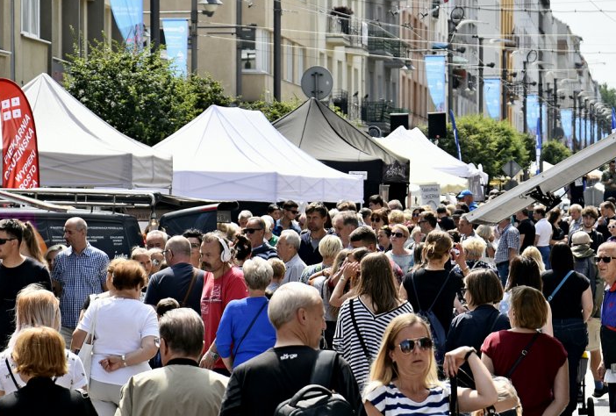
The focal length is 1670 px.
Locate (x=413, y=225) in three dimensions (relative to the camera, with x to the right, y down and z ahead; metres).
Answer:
(1.27, 0.21, 20.11)

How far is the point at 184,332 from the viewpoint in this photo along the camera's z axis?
7265 millimetres

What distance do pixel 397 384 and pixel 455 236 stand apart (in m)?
11.8

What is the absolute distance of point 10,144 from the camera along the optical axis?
19.6 meters

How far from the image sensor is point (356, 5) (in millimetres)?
73032

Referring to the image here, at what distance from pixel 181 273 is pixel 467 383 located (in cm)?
570

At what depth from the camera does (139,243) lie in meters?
18.4

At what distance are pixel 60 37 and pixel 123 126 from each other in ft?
28.0

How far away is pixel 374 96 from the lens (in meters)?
77.9

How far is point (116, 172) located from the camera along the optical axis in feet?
69.9

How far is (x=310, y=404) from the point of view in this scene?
20.6ft

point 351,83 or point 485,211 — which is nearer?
point 485,211

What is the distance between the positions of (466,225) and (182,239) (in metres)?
6.70

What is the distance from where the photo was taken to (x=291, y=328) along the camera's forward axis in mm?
6831

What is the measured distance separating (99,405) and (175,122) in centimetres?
2027

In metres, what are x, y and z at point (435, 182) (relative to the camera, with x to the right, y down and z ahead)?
(2.91, -0.59, 38.24)

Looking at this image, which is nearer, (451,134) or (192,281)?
(192,281)

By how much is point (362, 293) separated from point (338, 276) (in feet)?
11.0

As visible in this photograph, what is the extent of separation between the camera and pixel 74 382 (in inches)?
389

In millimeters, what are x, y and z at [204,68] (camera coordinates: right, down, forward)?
(-3449, -4652, 55918)

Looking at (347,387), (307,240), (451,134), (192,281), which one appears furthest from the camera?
(451,134)

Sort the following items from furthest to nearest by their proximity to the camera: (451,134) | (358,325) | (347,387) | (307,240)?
(451,134), (307,240), (358,325), (347,387)
